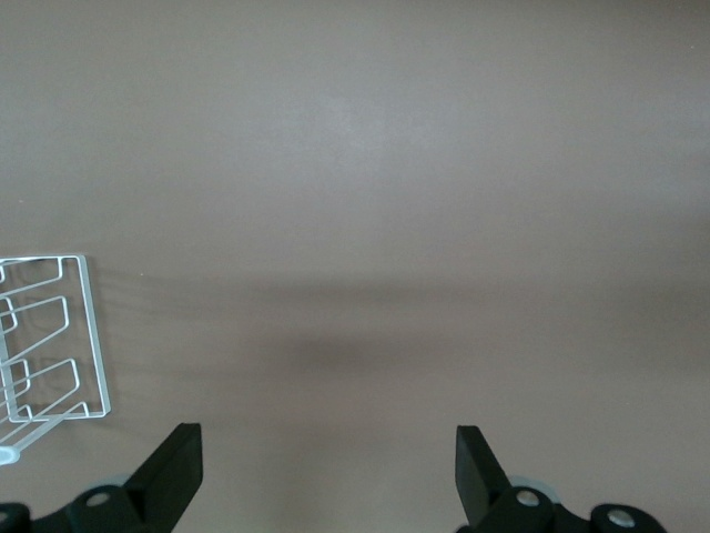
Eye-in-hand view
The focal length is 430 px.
Input: Which is further off, the point at x=229, y=54 or the point at x=689, y=501?
Output: The point at x=689, y=501
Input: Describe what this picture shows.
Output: A mostly bare, greyish-beige surface with a white wire rack partly in view on the left and black gripper parts along the bottom edge.
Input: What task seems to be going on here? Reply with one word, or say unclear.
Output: Unclear
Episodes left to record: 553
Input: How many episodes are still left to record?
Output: There are 553 episodes left to record.
Input: What depth would a depth sensor at the camera report for the rack at pixel x=50, y=339? Report lengths in inches.
Output: Around 23.0 in
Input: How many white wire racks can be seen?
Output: Just one
